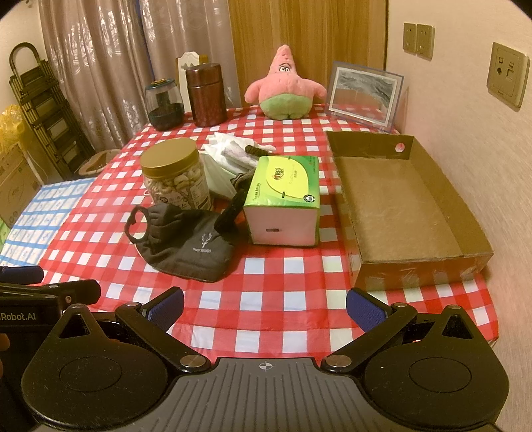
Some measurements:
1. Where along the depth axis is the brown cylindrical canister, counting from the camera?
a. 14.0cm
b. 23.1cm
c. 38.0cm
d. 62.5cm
d.
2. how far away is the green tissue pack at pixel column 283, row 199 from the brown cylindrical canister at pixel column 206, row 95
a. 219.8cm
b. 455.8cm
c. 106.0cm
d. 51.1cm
d.
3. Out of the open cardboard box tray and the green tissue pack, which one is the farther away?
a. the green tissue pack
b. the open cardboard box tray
b.
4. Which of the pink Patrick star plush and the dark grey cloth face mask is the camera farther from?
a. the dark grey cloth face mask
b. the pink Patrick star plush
b.
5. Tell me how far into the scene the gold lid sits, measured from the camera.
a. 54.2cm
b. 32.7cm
b.
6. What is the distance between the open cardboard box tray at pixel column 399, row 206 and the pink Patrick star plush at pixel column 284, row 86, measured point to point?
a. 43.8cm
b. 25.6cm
a.
